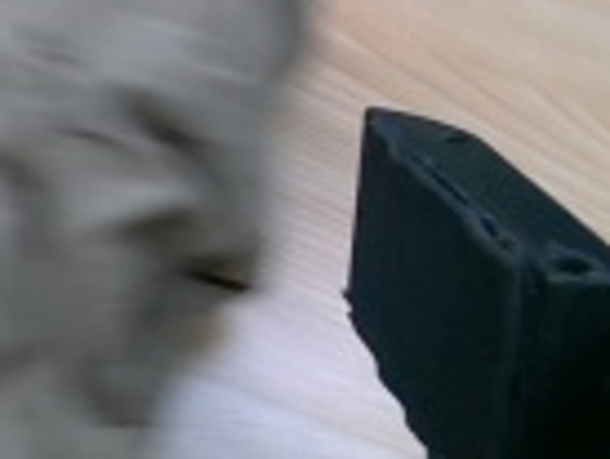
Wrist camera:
* **the point at [82, 438] depth (from camera) (cm):** 17.3
* **depth at the point at [91, 443] (cm):** 17.4
* **which nearer the point at [518, 274] vs the point at [238, 421]:** point at [518, 274]
* **camera-to-point at [220, 269] distance (cm):** 20.1
* **depth at the point at [443, 144] (cm):** 9.7
